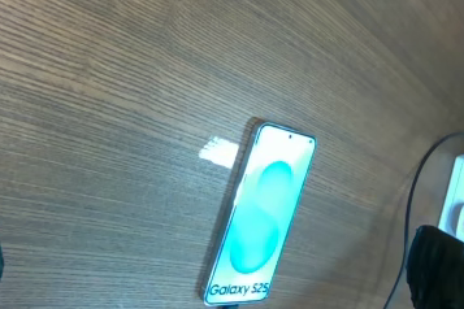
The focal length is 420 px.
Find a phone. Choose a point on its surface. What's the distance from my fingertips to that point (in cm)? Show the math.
Where the fingertips would meet: at (206, 246), depth ≈ 9.5 cm
Phone: at (281, 152), depth ≈ 33.1 cm
Forward = object depth − fingertip depth = 33.1 − 9.5 = 23.6 cm
Right of the fingertips ≈ 5.6 cm
Down from the fingertips ≈ 1.0 cm
Straight-line distance = √(forward² + right² + down²) = √(23.6² + 5.6² + 1.0²) = 24.3 cm
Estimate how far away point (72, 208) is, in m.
0.25
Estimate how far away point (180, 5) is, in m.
0.26
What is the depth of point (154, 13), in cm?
25.4
